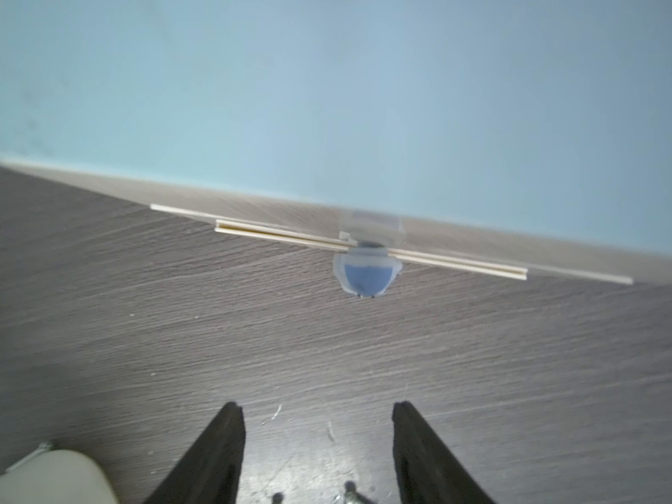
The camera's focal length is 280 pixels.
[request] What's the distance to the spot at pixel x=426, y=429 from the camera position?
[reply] around 76 mm
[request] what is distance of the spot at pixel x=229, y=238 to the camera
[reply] around 213 mm
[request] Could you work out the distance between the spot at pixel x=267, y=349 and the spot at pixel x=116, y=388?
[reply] around 125 mm
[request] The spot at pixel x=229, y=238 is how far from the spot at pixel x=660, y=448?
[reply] around 330 mm
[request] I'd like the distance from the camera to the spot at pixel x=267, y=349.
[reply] around 210 mm
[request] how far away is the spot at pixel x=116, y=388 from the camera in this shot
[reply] around 214 mm
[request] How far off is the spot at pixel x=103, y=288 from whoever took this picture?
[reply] around 217 mm
